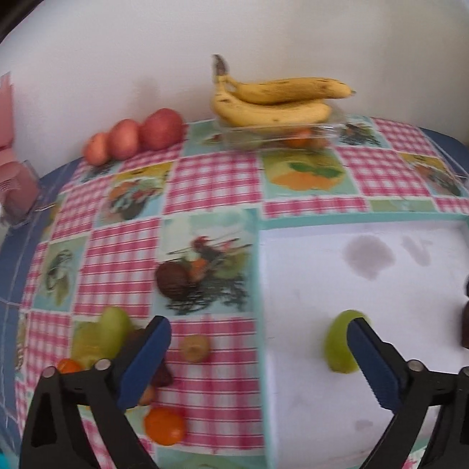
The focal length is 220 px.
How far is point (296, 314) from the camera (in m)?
0.18
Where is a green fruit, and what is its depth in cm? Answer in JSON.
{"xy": [340, 343], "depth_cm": 13.9}
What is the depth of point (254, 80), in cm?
30.8
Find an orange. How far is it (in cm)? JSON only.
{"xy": [164, 426], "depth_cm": 12.0}
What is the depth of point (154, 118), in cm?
28.6
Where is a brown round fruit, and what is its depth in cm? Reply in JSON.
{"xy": [172, 280], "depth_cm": 18.3}
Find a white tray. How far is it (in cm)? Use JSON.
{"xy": [416, 281], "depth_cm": 18.5}
